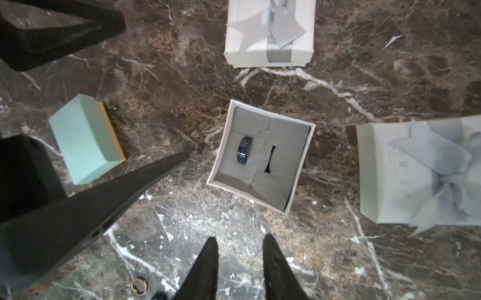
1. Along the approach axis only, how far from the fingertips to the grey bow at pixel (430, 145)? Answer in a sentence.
Counting only the direction the gripper points, the grey bow at pixel (430, 145) is ahead of the jaw tips by 4.8 cm.
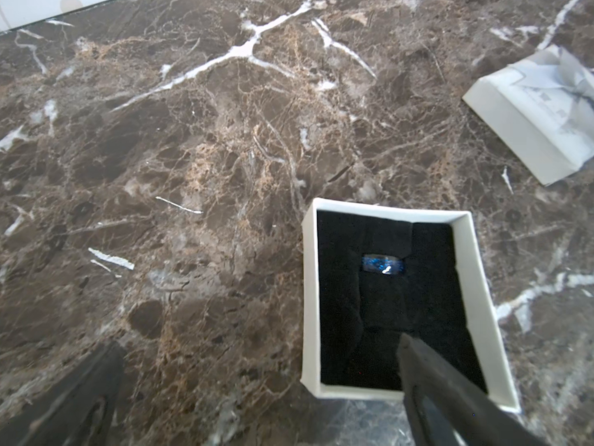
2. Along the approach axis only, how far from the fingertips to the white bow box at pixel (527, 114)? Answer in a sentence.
Counting only the direction the gripper points, the white bow box at pixel (527, 114) is ahead of the jaw tips by 11.2 cm.
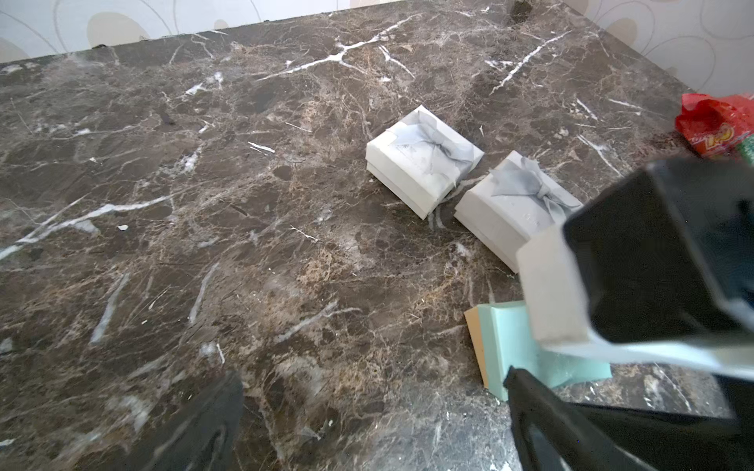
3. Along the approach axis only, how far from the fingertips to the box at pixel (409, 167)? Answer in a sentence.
Counting only the direction the gripper points, the box at pixel (409, 167) is ahead of the jaw tips by 14.8 cm.
